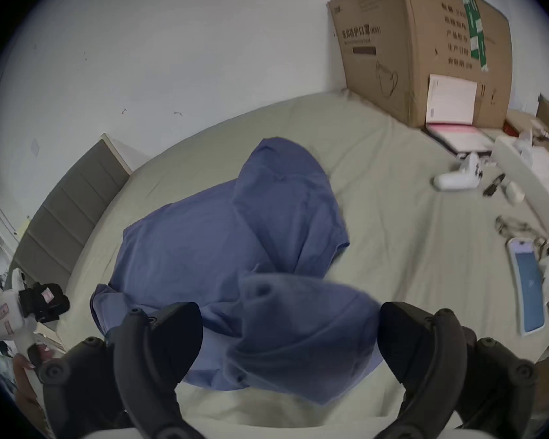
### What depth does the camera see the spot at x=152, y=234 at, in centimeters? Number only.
40.0

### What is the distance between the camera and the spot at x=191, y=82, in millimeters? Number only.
750

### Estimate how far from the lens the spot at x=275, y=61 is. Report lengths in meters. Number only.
0.709

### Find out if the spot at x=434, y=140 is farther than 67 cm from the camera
no

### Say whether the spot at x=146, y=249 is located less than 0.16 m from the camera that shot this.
no

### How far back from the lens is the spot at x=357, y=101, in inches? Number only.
23.3

